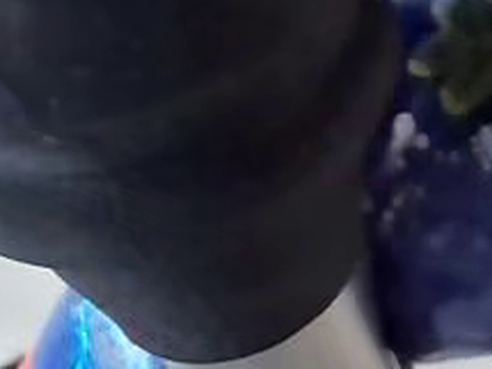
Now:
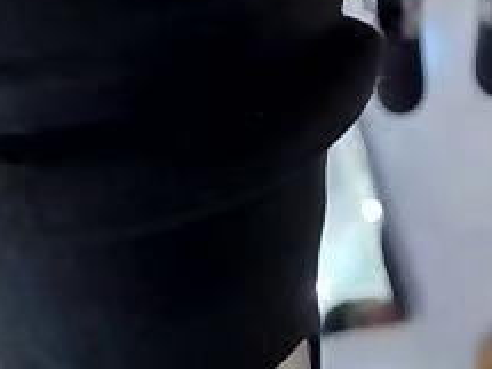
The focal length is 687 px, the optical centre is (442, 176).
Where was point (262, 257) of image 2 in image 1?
on the gripper
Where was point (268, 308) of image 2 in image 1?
on the gripper
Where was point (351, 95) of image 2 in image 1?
on the gripper
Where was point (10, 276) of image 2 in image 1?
on the gripper
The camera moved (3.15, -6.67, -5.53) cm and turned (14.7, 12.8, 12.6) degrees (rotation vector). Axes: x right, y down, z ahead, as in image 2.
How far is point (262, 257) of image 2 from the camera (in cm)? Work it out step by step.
Same point in image 1: it moves with the camera, so can't triangulate
Estimated depth ≈ 6.7 cm
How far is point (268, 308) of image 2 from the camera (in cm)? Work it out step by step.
Same point in image 1: it moves with the camera, so can't triangulate
Estimated depth ≈ 7.1 cm
